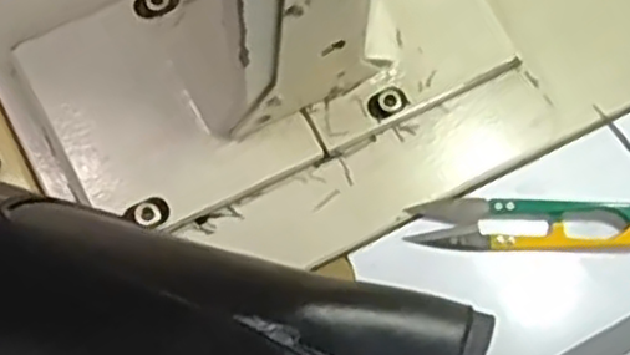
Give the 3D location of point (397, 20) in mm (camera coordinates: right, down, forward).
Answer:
(37, -69, 393)

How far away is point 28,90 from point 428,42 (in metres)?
0.173

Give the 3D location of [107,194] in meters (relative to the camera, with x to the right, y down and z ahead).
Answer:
(-0.084, 0.007, 0.371)

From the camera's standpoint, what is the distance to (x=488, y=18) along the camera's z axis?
403mm

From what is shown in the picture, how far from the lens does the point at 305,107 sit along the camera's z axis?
15.08 inches

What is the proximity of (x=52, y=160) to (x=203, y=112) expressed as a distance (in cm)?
6.5

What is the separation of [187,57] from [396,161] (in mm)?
99

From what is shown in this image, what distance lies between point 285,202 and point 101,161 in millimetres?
77

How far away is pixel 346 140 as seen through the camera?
38.2 cm

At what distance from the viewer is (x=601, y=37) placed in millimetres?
408

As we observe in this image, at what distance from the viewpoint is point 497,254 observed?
14.70 inches

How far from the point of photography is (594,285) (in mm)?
371

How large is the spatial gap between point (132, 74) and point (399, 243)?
0.438 feet

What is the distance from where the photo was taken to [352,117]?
1.258 feet

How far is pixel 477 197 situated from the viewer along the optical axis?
1.249 feet

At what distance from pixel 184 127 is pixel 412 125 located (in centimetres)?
9.8

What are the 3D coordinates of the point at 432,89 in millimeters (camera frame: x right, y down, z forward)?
(52, -39, 392)

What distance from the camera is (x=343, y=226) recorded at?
38.0cm
